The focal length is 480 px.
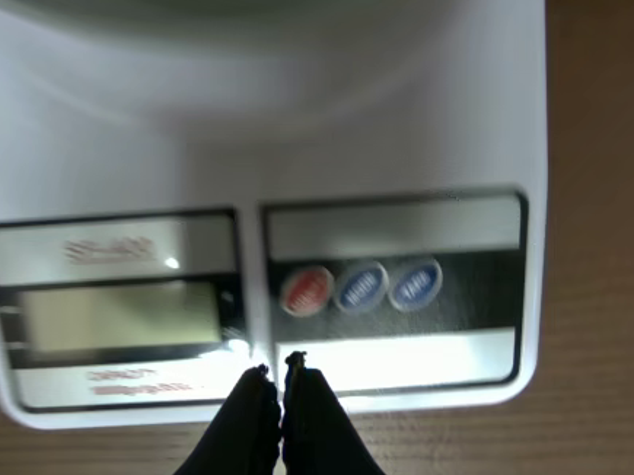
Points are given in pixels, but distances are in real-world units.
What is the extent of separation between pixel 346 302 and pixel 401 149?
0.04 m

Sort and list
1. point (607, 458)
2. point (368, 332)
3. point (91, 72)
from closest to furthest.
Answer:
1. point (91, 72)
2. point (368, 332)
3. point (607, 458)

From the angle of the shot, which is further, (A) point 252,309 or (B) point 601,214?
(B) point 601,214

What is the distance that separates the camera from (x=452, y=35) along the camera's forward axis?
4.57 inches

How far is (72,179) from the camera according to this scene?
4.50 inches

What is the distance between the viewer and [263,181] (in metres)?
0.12

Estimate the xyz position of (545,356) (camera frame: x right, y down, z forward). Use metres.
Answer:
(0.071, 0.037, 0.152)

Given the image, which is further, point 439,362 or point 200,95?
point 439,362

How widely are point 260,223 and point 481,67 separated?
0.219 ft

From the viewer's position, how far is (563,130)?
0.14 meters

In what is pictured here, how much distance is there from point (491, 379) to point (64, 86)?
136 millimetres

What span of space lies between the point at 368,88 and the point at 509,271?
6.1cm

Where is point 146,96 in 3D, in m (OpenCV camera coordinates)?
(-0.041, -0.034, 0.110)

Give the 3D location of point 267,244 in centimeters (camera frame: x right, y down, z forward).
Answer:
(-1.3, 0.2, 12.2)

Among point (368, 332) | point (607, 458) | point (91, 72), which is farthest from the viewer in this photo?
point (607, 458)

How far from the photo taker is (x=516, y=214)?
125mm

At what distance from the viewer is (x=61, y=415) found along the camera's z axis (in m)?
0.13

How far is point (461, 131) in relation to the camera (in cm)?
12.0

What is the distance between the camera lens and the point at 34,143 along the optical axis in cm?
11.2

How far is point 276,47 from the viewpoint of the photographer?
111 mm

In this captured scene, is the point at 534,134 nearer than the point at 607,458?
Yes

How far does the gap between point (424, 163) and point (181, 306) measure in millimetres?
73

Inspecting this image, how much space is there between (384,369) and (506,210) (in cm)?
5.3
